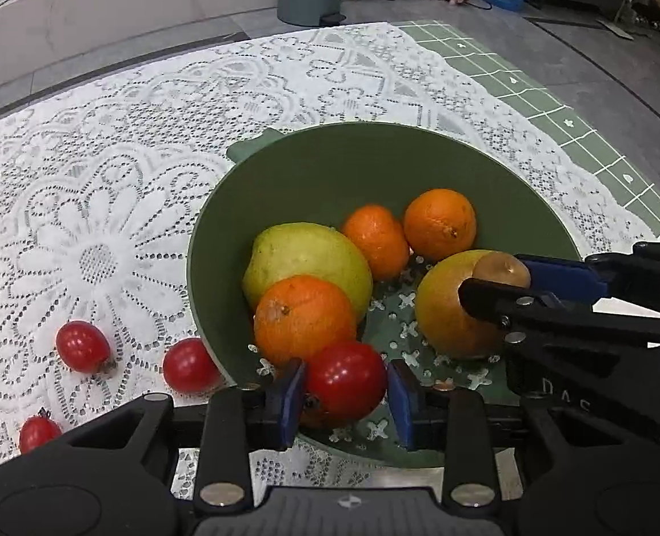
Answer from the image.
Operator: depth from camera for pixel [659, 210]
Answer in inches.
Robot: 14.6
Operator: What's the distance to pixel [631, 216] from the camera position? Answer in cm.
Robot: 35.4
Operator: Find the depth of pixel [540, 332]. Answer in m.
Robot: 0.128
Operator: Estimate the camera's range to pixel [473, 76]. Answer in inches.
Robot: 18.7
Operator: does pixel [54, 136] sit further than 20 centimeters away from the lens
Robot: Yep.
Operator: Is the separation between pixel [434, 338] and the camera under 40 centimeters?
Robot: Yep.
